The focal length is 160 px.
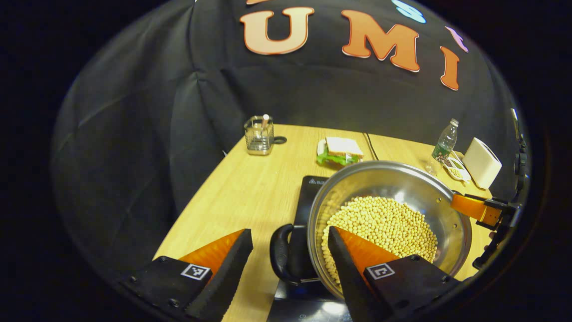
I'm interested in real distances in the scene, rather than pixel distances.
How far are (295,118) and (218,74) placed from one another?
45.9 cm

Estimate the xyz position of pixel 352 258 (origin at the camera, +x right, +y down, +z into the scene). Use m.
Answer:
(0.044, 0.074, 0.080)

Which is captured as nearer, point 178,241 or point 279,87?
point 178,241

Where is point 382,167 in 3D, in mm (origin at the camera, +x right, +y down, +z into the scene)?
(168, 13, 243)

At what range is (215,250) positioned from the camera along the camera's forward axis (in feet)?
0.30

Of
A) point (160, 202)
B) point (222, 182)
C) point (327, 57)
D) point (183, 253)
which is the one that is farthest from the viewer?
point (160, 202)

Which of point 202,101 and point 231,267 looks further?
point 202,101

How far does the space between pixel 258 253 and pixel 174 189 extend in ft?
2.11

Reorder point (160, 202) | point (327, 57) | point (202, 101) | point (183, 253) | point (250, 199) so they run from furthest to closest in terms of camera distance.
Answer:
1. point (202, 101)
2. point (160, 202)
3. point (327, 57)
4. point (250, 199)
5. point (183, 253)

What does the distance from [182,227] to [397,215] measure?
436mm

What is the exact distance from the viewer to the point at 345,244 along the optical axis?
10.3cm

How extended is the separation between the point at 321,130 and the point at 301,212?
1.662 ft

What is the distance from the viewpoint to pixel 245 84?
2.103 ft

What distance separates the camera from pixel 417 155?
523 millimetres

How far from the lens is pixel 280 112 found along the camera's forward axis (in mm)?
711

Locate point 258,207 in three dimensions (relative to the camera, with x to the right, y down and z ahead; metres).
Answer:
(-0.062, 0.119, 0.339)

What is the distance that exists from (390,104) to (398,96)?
63 millimetres

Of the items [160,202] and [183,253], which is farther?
[160,202]

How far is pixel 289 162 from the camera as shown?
48.2 centimetres

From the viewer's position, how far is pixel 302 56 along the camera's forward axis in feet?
1.67

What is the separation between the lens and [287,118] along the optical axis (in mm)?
728

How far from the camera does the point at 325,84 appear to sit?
0.58 meters

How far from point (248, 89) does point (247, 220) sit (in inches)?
24.92
